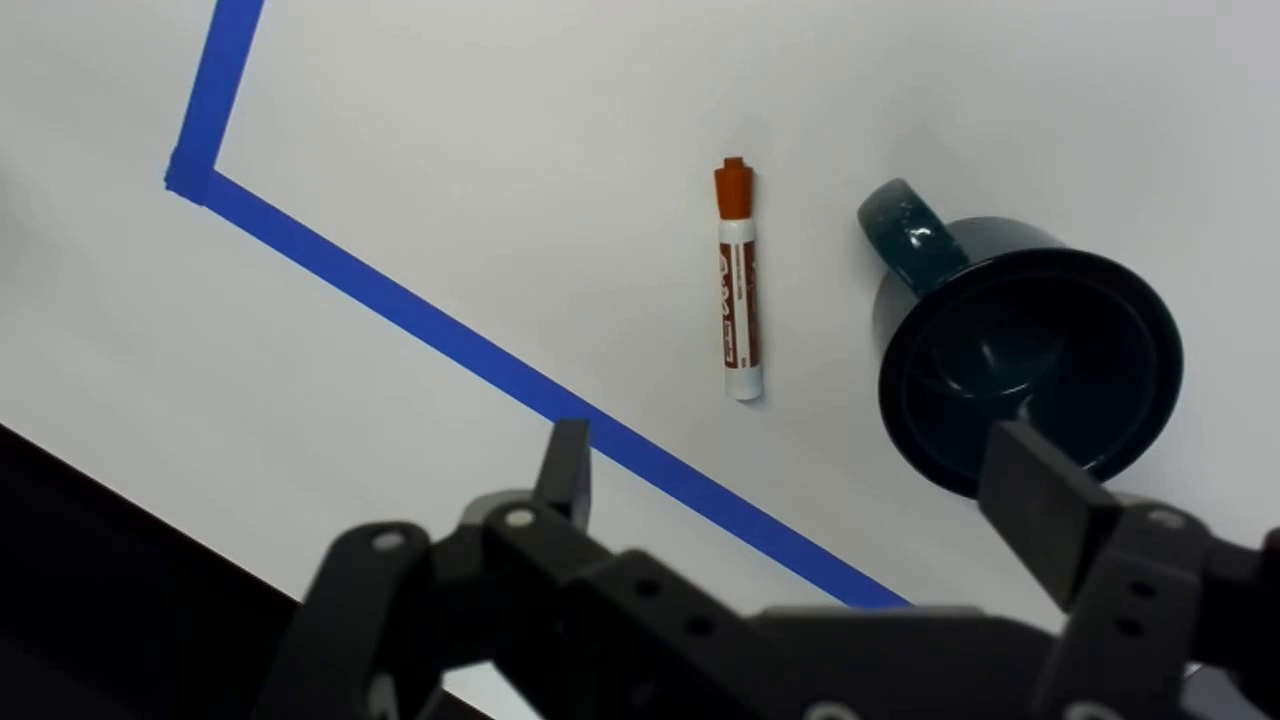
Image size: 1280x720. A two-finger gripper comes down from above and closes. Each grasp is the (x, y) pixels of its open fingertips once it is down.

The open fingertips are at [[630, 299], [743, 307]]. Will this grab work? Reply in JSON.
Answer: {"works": false, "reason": "finger_hits_object"}

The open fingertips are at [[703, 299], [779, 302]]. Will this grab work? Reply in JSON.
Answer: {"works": true}

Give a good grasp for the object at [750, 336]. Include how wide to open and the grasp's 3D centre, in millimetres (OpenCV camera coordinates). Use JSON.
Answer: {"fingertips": [[703, 283], [778, 280]], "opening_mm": 37, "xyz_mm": [48, -41, 367]}

